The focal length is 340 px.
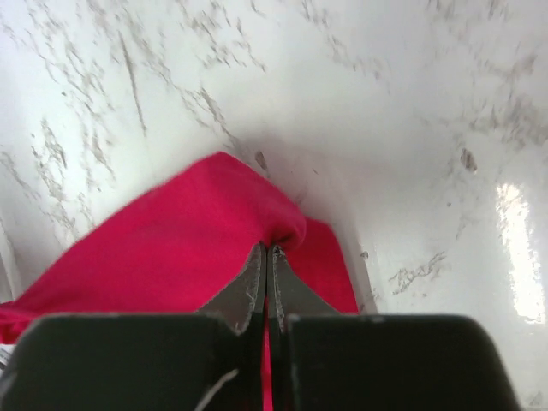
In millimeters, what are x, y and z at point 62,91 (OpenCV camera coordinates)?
(-213, -117, 337)

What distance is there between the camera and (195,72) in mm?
252

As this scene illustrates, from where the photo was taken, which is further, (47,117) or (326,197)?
(47,117)

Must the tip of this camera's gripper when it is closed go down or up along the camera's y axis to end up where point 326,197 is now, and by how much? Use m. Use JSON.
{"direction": "up", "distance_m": 0.027}

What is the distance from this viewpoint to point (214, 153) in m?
0.256

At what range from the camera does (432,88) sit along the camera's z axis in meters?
0.178

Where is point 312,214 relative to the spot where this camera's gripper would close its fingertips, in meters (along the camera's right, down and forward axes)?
(0.029, -0.015, 0.078)

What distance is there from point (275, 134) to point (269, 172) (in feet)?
0.089

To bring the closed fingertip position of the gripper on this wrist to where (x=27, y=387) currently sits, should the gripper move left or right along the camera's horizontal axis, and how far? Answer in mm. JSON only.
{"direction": "left", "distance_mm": 20}

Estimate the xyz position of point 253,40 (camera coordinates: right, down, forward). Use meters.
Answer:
(-0.012, -0.111, 0.223)

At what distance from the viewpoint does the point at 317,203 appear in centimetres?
22.3

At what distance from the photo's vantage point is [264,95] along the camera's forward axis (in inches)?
8.95

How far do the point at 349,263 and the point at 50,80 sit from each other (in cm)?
35.1

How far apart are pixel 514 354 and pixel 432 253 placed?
0.225 feet

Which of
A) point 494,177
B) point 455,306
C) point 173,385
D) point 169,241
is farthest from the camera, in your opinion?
point 169,241

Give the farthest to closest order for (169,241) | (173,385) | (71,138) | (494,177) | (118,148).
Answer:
1. (71,138)
2. (118,148)
3. (169,241)
4. (494,177)
5. (173,385)

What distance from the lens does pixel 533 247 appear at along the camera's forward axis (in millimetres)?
170

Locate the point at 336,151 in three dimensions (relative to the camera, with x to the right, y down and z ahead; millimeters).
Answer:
(41, -34, 210)

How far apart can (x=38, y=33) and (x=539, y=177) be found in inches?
17.31

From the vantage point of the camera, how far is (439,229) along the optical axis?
18.9cm

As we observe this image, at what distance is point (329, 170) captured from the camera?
0.705 feet

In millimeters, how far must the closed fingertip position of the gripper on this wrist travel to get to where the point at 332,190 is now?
85

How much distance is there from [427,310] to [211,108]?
0.202 m

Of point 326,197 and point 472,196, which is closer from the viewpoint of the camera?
point 472,196

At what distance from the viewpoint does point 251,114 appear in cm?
23.5

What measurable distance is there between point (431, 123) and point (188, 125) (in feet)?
0.574

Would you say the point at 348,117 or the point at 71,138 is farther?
the point at 71,138
